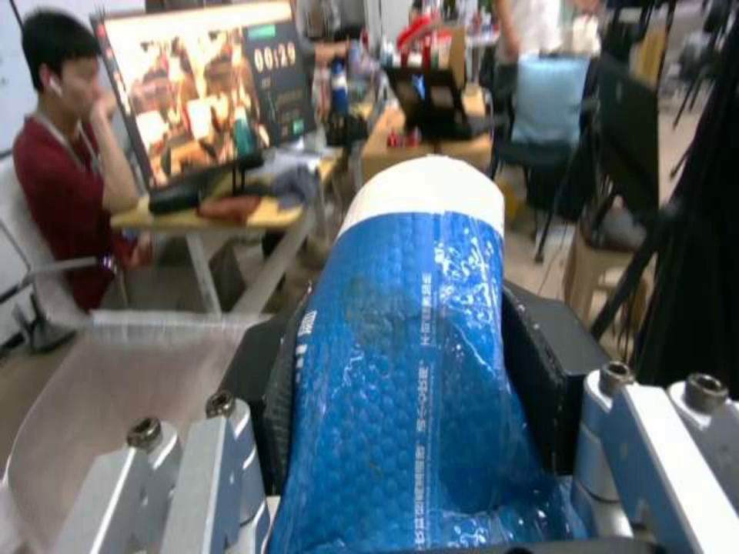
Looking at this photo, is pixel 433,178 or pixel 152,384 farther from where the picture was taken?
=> pixel 152,384
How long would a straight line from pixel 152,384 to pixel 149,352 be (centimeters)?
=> 2.1
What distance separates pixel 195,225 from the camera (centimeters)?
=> 124.4
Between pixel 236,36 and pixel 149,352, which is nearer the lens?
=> pixel 149,352
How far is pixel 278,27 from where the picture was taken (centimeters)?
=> 128.9
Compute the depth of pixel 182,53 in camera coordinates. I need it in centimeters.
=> 111.3
